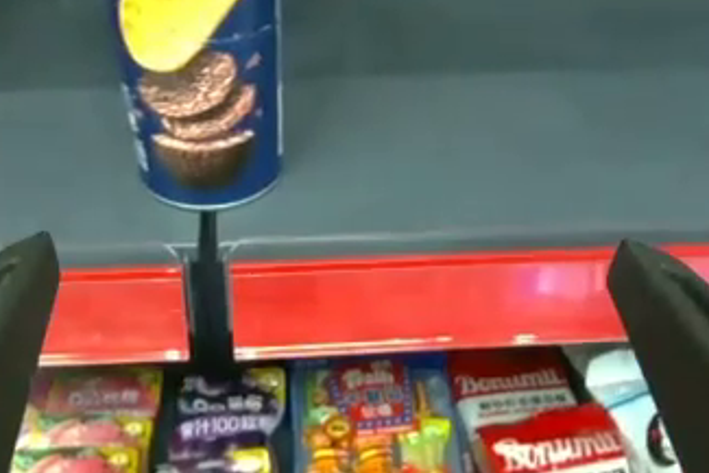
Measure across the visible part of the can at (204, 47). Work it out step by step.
Actual span ≈ 5.9 cm
Opposite edges: (118, 49), (277, 47)
Span in the image = sqrt((277 - 118)^2 + (49 - 47)^2) = 159 px
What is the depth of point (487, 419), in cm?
68.9
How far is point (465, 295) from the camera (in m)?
0.290
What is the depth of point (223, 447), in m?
0.673
